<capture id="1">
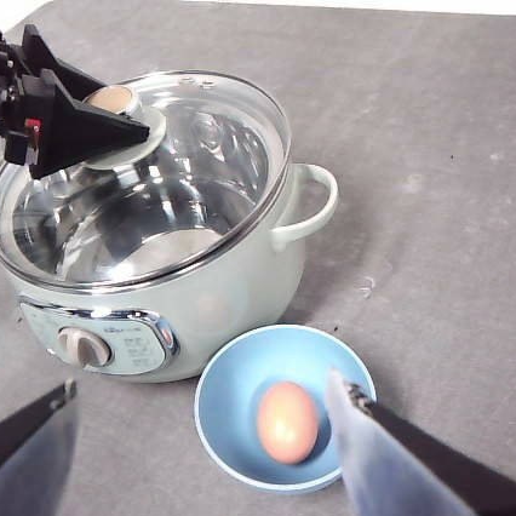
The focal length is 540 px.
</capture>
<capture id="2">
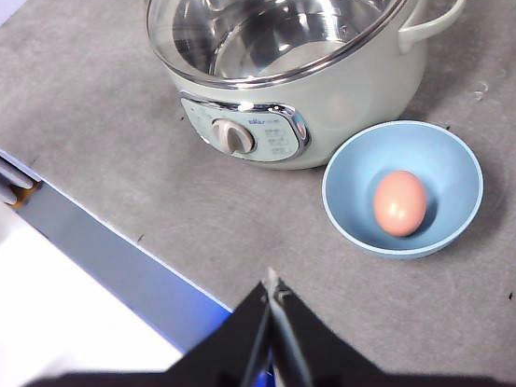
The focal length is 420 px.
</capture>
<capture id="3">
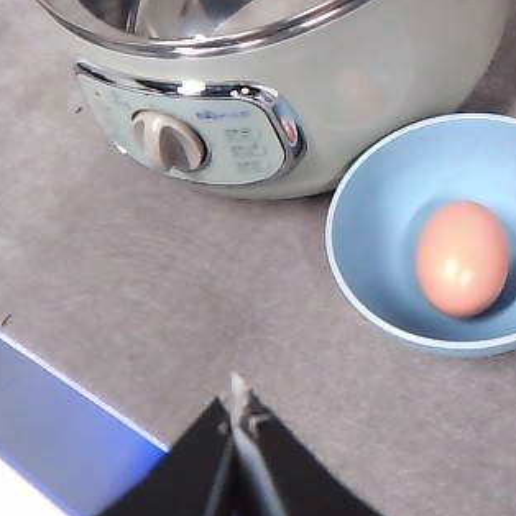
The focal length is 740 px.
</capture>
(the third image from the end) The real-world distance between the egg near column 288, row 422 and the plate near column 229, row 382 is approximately 5.4 cm.
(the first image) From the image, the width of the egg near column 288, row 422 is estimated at 4.1 cm.
